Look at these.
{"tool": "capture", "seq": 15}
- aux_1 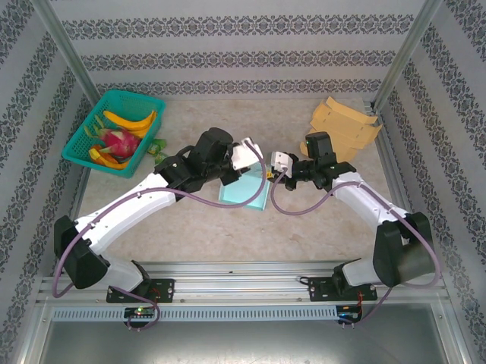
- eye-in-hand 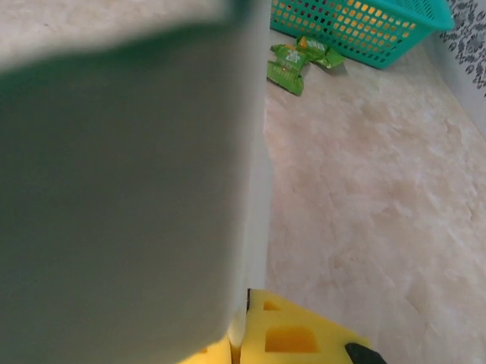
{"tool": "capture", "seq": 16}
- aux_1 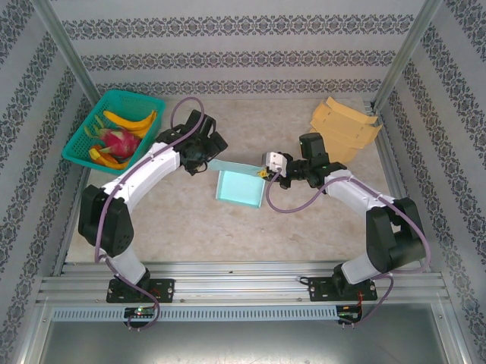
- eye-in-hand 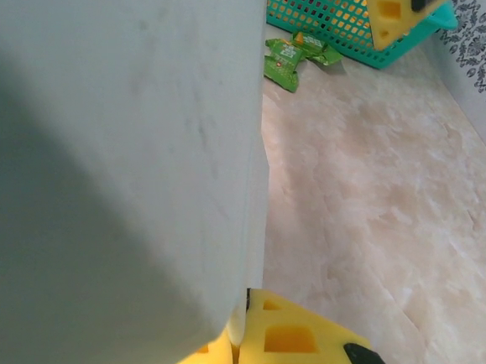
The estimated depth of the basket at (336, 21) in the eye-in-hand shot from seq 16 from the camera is 461 mm.
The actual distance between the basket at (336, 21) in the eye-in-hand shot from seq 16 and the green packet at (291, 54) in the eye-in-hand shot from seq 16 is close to 97 mm.
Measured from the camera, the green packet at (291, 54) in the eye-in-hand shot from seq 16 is 428 mm away.
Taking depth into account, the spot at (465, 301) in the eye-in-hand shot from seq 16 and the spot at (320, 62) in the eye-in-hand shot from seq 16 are 334 mm apart.
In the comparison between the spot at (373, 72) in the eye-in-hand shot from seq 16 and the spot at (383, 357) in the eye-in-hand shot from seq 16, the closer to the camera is the spot at (383, 357) in the eye-in-hand shot from seq 16.
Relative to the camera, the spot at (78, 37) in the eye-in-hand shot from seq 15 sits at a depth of 384 mm.
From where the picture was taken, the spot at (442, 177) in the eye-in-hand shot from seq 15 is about 433 mm away.
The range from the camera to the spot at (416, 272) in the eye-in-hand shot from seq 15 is 337 mm.
